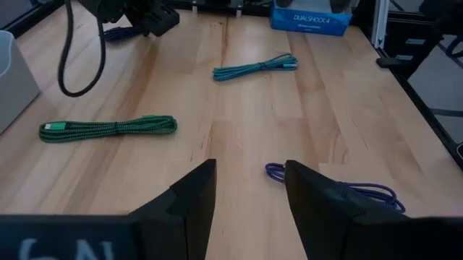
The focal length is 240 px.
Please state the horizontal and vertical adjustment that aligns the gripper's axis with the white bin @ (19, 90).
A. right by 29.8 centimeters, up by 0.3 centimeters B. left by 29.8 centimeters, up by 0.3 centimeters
B
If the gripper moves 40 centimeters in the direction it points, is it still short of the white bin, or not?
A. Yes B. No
B
